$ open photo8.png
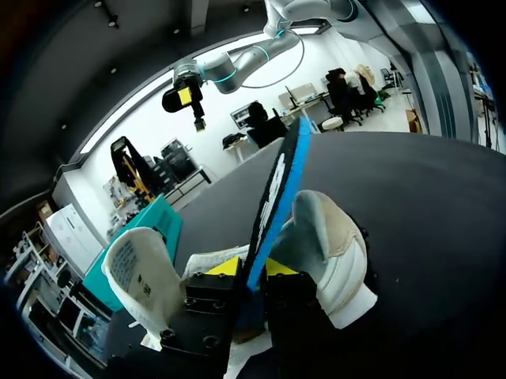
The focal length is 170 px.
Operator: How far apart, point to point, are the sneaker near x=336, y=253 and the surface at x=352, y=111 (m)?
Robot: 3.92 m.
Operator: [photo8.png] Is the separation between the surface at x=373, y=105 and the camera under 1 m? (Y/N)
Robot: N.
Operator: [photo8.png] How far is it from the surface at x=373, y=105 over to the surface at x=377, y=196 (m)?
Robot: 3.99 m.
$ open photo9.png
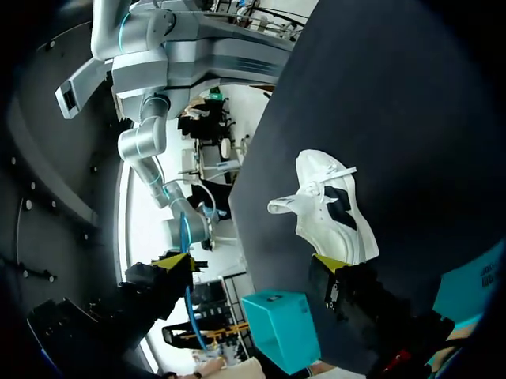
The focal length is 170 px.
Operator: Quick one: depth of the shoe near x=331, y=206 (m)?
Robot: 0.27 m.
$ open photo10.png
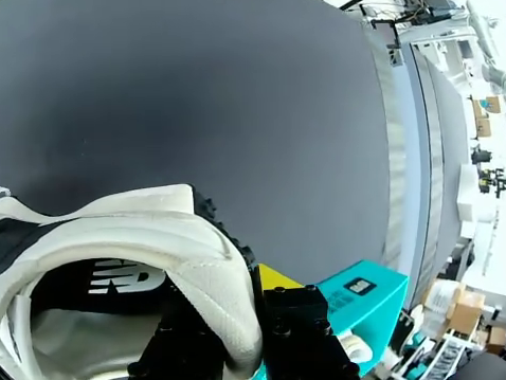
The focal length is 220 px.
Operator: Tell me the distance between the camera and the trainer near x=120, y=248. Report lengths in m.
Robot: 0.07 m.
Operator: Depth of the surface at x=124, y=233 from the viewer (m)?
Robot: 0.07 m.
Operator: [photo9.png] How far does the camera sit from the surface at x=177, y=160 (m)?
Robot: 3.77 m.
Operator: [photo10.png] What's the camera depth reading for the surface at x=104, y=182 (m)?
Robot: 0.24 m.
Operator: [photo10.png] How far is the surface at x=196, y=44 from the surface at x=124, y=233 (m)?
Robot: 0.32 m.
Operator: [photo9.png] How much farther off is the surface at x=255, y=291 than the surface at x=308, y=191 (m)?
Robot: 0.60 m.
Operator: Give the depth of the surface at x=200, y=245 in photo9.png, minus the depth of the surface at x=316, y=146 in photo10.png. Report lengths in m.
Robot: 2.66 m.
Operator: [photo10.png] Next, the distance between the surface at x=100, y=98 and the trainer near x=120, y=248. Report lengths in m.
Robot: 0.26 m.
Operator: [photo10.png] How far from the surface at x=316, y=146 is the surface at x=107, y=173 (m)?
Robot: 0.34 m.
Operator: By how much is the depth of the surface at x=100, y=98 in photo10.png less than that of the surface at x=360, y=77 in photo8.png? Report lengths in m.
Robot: 1.97 m.
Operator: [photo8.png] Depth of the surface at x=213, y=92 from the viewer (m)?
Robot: 2.68 m.
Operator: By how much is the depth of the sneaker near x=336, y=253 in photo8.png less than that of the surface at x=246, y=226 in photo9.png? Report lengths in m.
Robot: 0.85 m.
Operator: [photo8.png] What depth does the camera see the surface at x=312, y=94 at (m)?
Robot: 3.22 m.
